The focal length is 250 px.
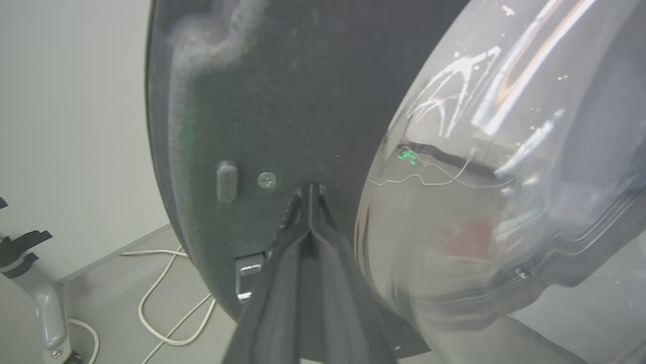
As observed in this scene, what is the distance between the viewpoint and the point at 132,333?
1.887ft

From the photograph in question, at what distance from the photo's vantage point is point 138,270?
2.369ft

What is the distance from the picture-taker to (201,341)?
553mm

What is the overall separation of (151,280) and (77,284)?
8.72 inches

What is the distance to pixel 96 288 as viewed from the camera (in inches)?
26.65

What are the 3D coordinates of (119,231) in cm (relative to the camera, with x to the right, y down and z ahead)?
(-56.7, 16.0, 68.7)

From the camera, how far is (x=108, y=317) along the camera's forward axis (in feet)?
2.002

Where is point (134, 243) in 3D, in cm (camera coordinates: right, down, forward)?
(-55.9, 20.6, 73.6)

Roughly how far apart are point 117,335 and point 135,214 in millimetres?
303

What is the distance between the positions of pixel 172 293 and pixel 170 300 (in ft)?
0.063

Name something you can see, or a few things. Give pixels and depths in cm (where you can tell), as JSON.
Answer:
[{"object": "floor", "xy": [115, 283], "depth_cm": 69.0}, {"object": "shiny metal latch", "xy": [248, 275]}, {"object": "white cable", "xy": [141, 302]}, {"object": "small screw", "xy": [268, 180]}]

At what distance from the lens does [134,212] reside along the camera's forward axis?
69.2 cm

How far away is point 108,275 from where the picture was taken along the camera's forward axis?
2.342 feet

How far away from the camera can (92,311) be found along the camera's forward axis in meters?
0.620
